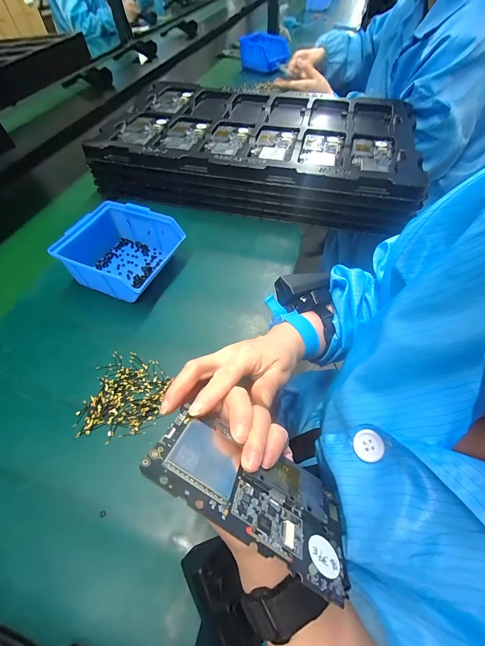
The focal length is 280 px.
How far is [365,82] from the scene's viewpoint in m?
0.768

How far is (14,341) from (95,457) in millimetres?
201

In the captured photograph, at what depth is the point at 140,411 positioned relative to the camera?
296mm

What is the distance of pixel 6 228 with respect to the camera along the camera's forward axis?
818mm

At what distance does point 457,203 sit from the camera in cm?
19.2

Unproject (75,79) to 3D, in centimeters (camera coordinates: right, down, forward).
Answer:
(-53.4, -77.8, 88.3)

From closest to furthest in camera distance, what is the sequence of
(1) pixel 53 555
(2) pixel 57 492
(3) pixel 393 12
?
(1) pixel 53 555, (2) pixel 57 492, (3) pixel 393 12

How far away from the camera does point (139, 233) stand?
1.408 ft

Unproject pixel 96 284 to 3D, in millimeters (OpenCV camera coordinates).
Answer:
(-203, -54, 385)

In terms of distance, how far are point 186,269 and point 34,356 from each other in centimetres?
22.6

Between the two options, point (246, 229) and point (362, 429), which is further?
point (246, 229)

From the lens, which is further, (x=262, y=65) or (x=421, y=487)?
(x=262, y=65)

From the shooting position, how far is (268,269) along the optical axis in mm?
419

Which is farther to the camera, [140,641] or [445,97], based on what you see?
[445,97]

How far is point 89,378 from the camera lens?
1.058 ft

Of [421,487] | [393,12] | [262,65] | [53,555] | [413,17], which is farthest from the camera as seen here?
[262,65]

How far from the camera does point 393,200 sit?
415 mm

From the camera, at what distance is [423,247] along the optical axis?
0.708 ft

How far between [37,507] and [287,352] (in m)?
0.266

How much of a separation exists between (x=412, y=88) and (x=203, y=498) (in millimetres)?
765

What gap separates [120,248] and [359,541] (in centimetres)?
45.1

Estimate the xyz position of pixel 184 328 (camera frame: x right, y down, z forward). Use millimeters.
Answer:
(-76, 7, 362)

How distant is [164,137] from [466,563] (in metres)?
0.618
